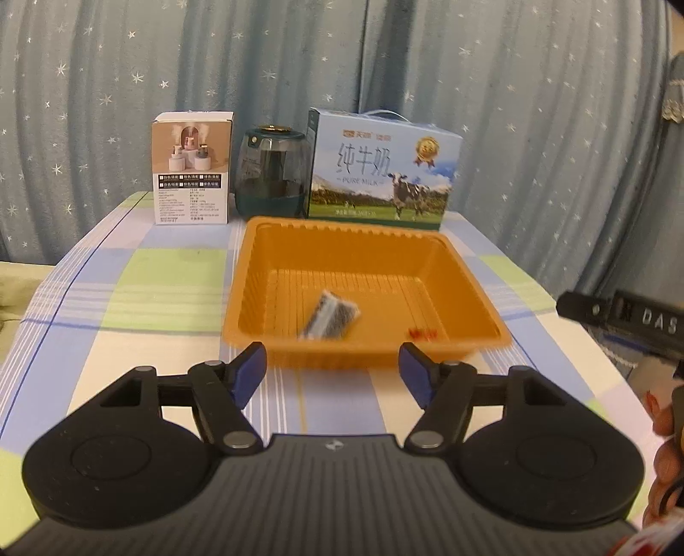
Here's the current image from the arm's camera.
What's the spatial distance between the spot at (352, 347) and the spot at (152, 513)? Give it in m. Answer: 0.221 meters
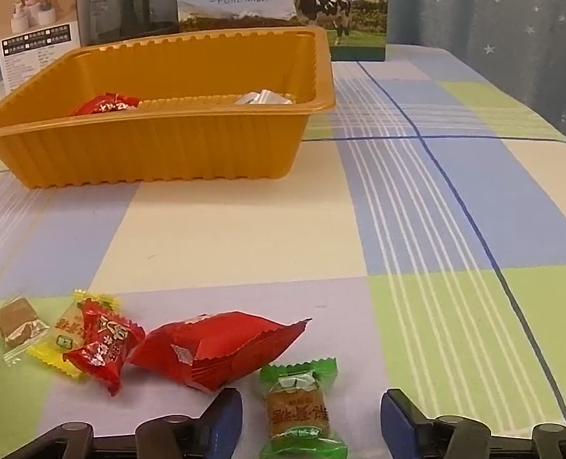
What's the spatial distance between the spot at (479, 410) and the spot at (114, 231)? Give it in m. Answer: 0.228 meters
